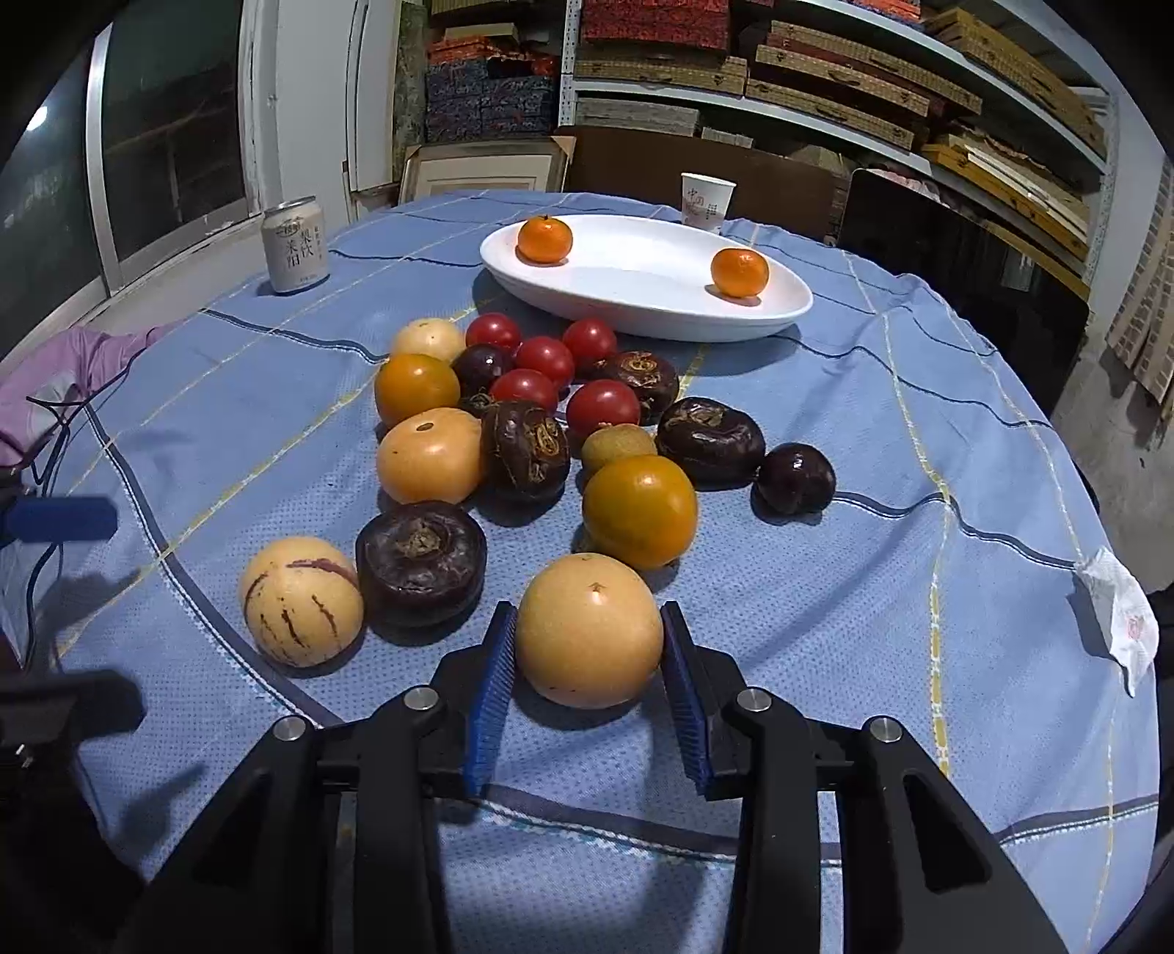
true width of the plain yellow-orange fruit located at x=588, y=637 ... 35 millimetres
